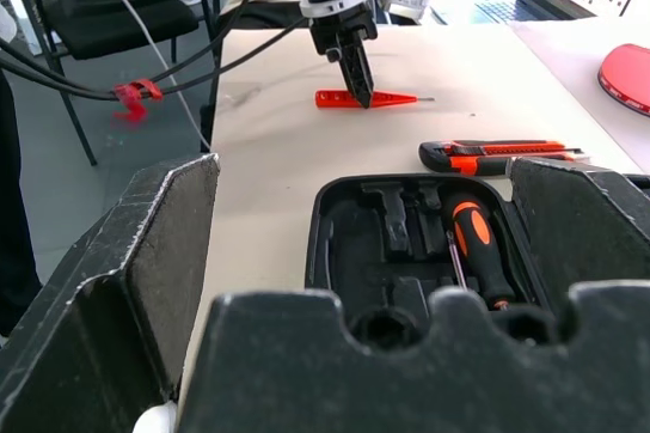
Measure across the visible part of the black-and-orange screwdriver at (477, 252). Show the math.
Real size ≈ 2.2 cm
Endpoints: (465, 258), (497, 244)
Size in pixels = √((497 − 465)² + (258 − 244)²) = 35 px
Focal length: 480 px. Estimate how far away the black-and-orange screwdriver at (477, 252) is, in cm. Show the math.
Distance from the camera = focal length × real size ÷ size in pixels = 480 × 2.2 ÷ 35 = 30.2 cm
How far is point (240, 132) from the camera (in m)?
0.438
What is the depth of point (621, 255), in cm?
6.6
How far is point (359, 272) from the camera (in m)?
0.314
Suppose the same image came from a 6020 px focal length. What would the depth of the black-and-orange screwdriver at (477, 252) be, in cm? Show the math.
Distance from the camera = focal length × real size ÷ size in pixels = 6020 × 2.2 ÷ 35 = 378.4 cm
